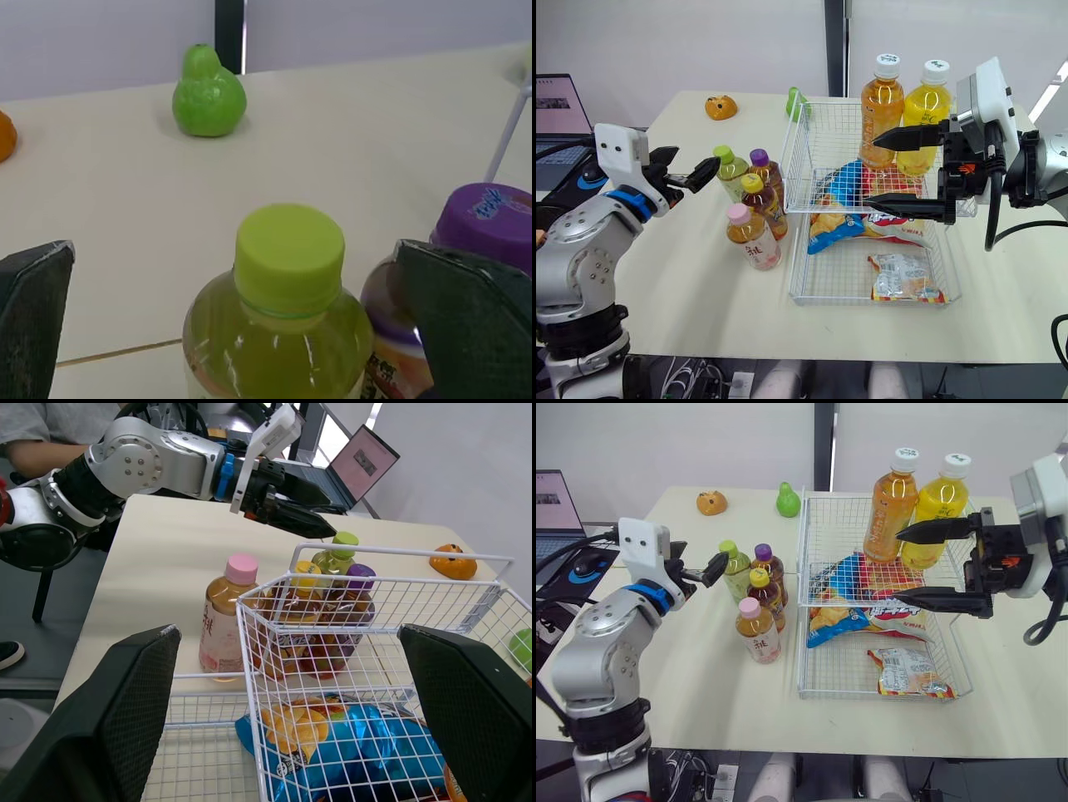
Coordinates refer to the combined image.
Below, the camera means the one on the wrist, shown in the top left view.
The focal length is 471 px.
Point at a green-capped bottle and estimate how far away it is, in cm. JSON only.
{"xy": [277, 367], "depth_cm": 12.9}
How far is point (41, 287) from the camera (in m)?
0.080
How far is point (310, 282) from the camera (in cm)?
11.3
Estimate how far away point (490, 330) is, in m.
0.070
